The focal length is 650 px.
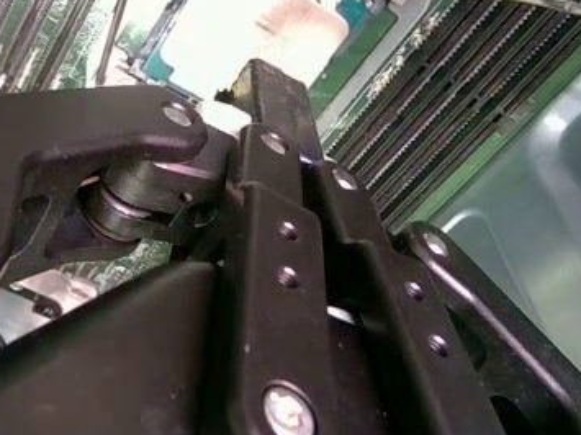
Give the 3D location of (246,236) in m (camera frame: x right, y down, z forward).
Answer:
(-0.006, 0.003, 0.091)

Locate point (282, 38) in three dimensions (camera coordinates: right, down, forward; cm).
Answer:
(-0.2, -5.1, 18.0)

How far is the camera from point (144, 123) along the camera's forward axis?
106 millimetres

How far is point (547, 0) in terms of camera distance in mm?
137

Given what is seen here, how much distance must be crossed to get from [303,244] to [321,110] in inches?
4.40

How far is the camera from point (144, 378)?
0.071 metres

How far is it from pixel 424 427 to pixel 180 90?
137 millimetres

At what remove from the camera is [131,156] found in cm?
10.3

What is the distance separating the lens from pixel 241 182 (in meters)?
0.107

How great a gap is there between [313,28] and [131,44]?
53 mm

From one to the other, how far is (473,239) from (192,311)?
151mm

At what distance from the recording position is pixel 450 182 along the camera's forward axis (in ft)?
0.731

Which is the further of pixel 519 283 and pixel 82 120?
pixel 519 283

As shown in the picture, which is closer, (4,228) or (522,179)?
(4,228)

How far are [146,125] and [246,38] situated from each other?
0.270 feet

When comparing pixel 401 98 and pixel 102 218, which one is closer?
pixel 102 218

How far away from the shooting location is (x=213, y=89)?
0.189m

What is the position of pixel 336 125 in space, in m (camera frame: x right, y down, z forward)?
(0.014, -0.029, 0.207)

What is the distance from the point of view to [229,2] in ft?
0.564

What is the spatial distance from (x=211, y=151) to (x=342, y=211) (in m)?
0.027

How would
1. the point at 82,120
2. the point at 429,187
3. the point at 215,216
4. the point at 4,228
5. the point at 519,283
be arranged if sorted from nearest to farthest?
1. the point at 4,228
2. the point at 82,120
3. the point at 215,216
4. the point at 519,283
5. the point at 429,187

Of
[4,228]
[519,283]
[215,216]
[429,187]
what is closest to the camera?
[4,228]

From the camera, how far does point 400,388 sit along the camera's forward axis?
0.087 m
